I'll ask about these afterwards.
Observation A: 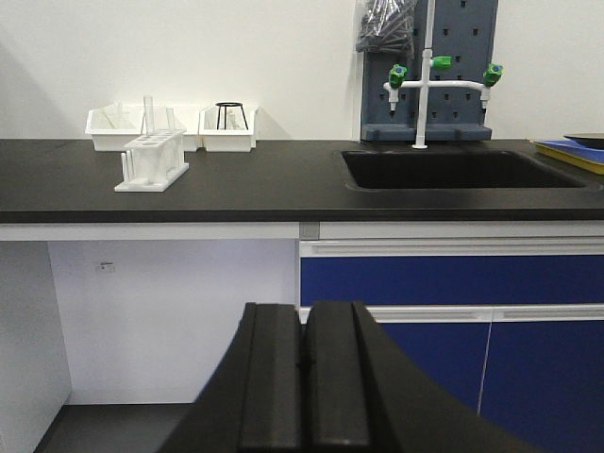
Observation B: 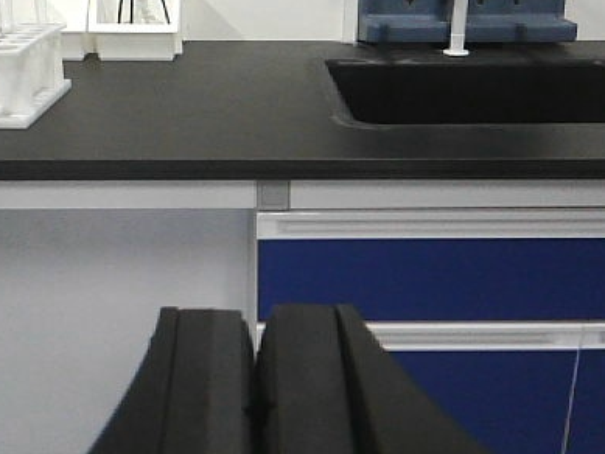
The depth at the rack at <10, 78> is 3 ft.
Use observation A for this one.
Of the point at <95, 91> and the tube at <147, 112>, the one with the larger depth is the point at <95, 91>.
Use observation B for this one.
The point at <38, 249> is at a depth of 4 ft.
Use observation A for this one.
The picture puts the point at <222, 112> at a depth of 5 ft.
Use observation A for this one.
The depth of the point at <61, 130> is 5 ft.
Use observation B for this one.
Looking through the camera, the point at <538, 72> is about 4 ft away.
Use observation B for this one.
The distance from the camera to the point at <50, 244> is 4 ft.
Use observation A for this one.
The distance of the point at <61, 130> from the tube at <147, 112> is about 2 ft.
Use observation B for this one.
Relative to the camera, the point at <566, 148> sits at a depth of 3 ft.
